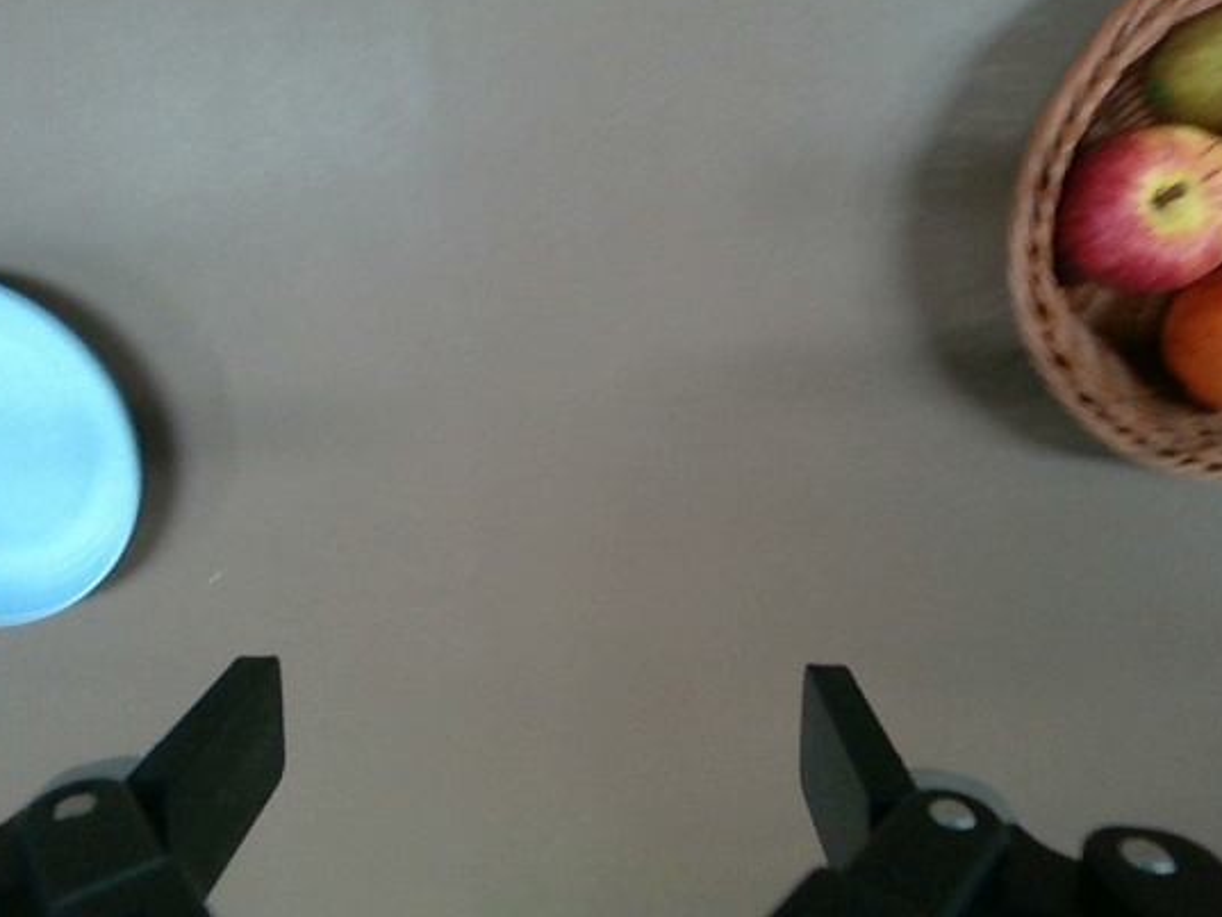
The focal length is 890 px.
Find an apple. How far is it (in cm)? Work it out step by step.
Location: (1154, 205)
Opposite edges: (1134, 292), (1176, 125)
Span in pixels = √((1176 - 1134)² + (292 - 125)²) = 172 px
Real span ≈ 7.0 cm
Distance = focal length × real span / span in pixels = 890 × 7.0 / 172 = 36.2 cm
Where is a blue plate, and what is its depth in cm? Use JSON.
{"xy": [3, 463], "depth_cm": 48.5}
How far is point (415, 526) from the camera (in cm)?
49.0
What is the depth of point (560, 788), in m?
0.530
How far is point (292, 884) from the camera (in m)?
0.560
